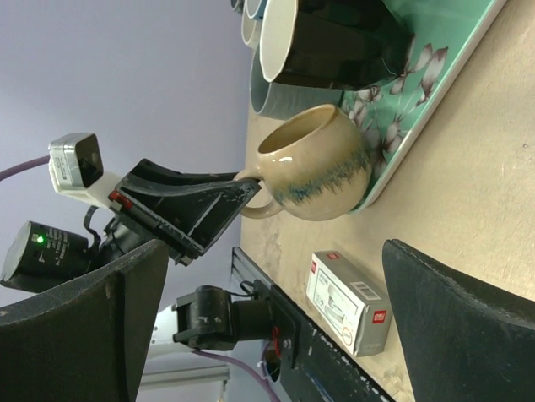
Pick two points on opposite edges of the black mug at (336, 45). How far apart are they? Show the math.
Real size ≈ 12.7 cm
Edges: (260, 45), (408, 45)
Size in the image = 408 − 260 = 148 px
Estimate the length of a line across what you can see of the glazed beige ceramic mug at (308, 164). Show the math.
Real size ≈ 12.5 cm
Edges: (235, 177), (368, 155)
Size in the image = √((368 − 235)² + (177 − 155)²) = 135 px
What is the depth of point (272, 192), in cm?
33.6
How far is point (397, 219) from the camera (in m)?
0.33
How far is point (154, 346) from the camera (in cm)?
52.8
